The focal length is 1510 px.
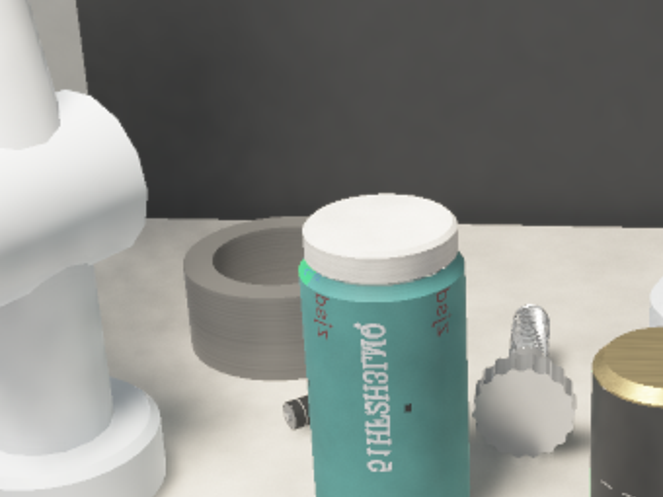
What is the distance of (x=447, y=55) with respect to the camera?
3.056 feet

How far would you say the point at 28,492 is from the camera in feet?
2.133

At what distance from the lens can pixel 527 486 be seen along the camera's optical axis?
683 mm

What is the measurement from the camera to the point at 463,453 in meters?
0.649

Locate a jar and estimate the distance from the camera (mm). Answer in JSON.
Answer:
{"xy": [387, 363], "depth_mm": 610}

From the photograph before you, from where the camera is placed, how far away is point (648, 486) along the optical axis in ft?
1.650

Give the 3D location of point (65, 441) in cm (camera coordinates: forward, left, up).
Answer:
(66.7, 11.7, -8.5)

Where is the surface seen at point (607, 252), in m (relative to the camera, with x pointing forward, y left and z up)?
(0.909, -0.168, -0.002)

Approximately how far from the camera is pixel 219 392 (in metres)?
0.780

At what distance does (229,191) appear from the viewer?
997 mm

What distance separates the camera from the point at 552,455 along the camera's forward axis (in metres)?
0.706

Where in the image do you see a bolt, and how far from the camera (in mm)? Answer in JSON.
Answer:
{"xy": [525, 392], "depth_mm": 690}
